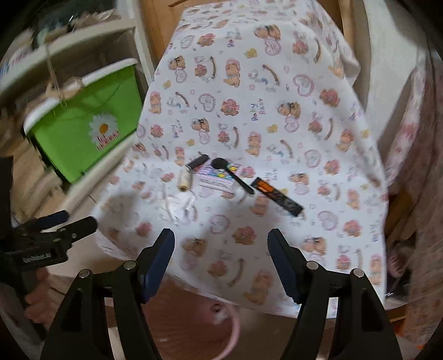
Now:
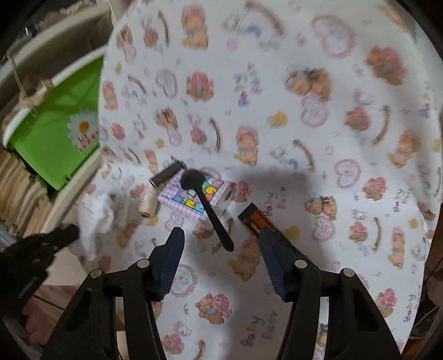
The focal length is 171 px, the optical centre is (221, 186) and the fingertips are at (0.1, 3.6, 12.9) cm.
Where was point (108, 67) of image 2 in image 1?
[157, 81]
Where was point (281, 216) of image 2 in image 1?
[275, 183]
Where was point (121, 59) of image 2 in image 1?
[172, 78]
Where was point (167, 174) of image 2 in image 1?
[197, 162]
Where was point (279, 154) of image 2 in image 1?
[272, 148]
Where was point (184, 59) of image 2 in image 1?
[223, 90]
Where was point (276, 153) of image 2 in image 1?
[270, 147]
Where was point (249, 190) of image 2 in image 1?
[253, 172]
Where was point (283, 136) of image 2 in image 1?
[275, 138]
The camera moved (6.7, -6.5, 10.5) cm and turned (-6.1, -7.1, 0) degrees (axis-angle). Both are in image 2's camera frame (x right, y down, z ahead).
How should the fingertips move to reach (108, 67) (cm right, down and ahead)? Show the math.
Same point in image 1: (157, 81)
Lens distortion: too large to triangulate
Estimated depth ≈ 15.3 cm
Right of the camera ≈ -15.8 cm
Down from the camera ≈ -16.6 cm
Offset = (right, down, depth) - fingertips = (-15.8, -16.6, 15.3) - (0.1, 3.6, 12.9) = (-15.9, -20.2, 2.4) cm
Would the fingertips close on that exact spot? no
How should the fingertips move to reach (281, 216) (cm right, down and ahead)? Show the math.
Same point in image 1: (275, 183)
Lens distortion: small
With the camera's turn undone = (275, 183) rotated by (6.1, 7.1, 0) degrees = (300, 164)
Parallax in y = 164 - 216 = -52 px
Pixels from centre = 164 - 186 = -22 px
Depth = (focal length * move down - pixels from centre * move ahead) / parallax = (171 * (-6.5) - (-22) * 10.5) / (-52) = (-1111.5 - (-231)) / (-52) = -880.5 / (-52) = 16.9 cm
Right of the camera ≈ 6.2 cm
Down from the camera ≈ 3.1 cm
Offset = (right, down, depth) - fingertips = (6.2, 3.1, 16.9) - (0.1, 3.6, 12.9) = (6.1, -0.5, 4.0) cm
Would the fingertips close on that exact spot? no
